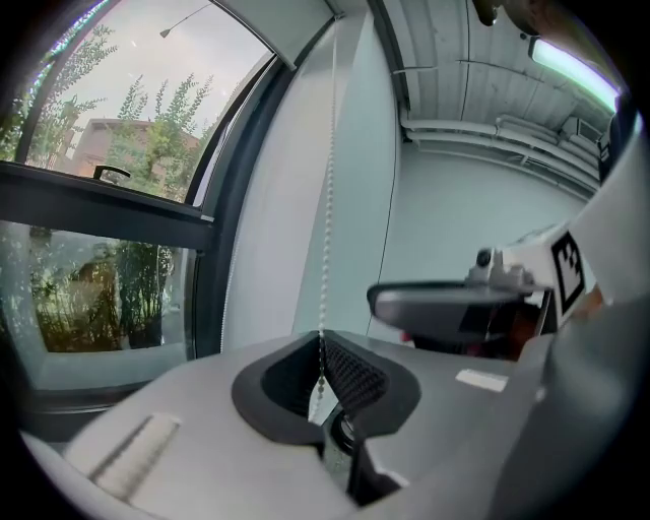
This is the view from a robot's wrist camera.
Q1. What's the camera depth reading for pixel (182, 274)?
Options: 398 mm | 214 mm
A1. 398 mm

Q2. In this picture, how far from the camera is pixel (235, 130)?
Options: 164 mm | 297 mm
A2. 297 mm

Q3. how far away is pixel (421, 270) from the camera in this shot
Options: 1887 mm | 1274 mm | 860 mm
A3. 1274 mm

